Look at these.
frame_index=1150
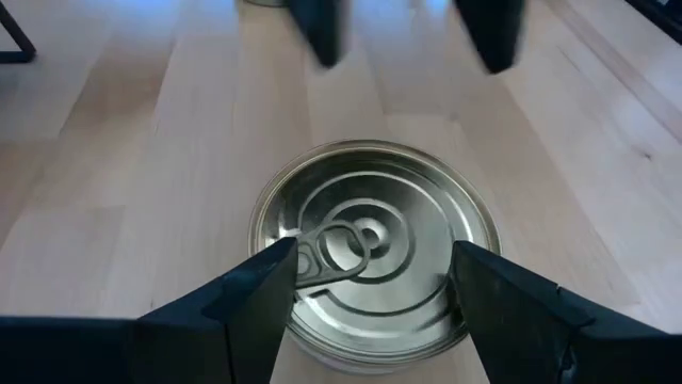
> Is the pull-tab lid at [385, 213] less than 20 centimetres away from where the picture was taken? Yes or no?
Yes
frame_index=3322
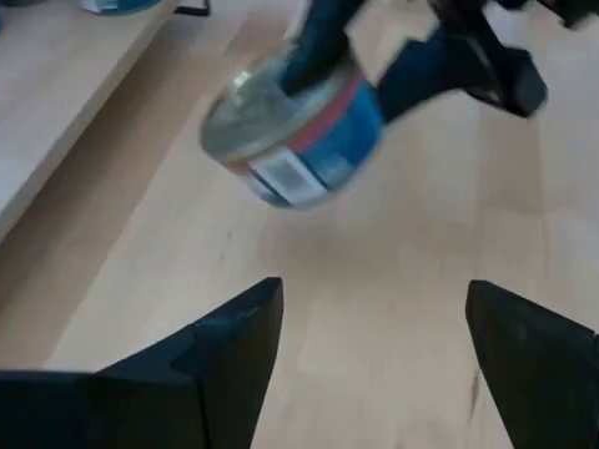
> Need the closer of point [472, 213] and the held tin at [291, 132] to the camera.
The held tin at [291, 132]
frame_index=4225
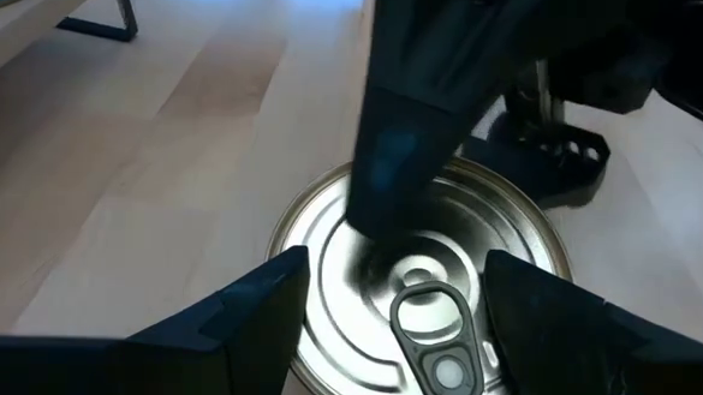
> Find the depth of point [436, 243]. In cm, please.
11.6 centimetres
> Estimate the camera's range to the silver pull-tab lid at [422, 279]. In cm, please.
11.1 centimetres
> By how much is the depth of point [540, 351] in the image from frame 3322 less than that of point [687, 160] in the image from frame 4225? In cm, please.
18.3 centimetres
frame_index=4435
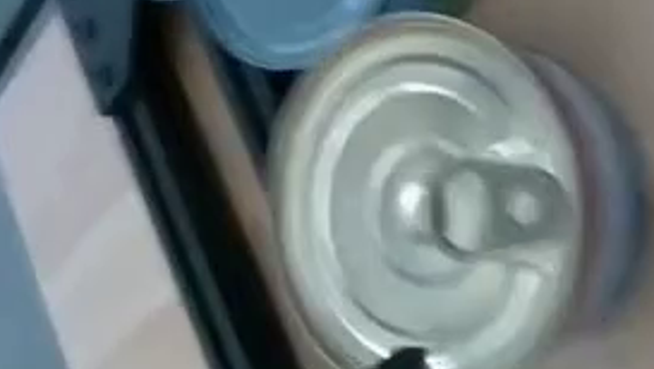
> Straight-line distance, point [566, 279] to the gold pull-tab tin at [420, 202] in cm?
3.8 centimetres
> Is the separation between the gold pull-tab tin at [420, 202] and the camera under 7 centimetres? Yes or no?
No
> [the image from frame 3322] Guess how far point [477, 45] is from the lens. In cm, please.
19.4 centimetres
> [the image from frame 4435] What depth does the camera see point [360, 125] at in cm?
18.5 centimetres
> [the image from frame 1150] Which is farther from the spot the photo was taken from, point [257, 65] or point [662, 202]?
Point [257, 65]
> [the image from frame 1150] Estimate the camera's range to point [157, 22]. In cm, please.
25.3 centimetres
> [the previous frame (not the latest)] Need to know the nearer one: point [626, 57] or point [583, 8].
Point [583, 8]
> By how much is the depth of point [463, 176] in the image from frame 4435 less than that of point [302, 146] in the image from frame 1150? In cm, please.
2.6 centimetres
